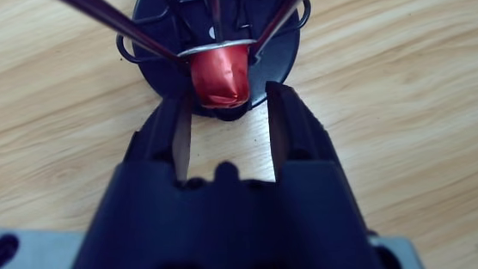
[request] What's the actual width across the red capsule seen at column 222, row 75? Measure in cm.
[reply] 2.5
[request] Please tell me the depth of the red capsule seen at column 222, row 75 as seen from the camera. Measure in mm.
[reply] 111
